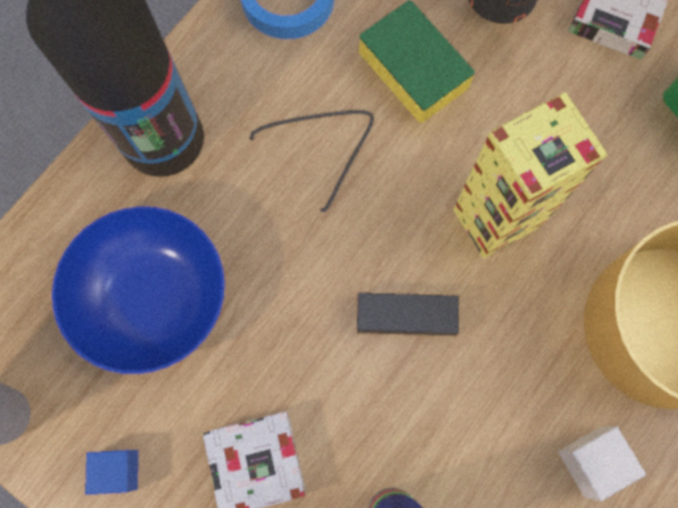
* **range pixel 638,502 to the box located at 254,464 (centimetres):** 36.8
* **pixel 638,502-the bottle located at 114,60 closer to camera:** bottle located at 114,60
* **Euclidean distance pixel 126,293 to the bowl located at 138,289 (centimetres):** 1.2
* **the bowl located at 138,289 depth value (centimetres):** 73.1
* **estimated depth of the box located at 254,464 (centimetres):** 66.3
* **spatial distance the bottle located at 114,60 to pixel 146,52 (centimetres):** 3.3
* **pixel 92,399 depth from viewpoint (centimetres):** 70.8
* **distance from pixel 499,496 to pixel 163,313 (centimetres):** 37.3
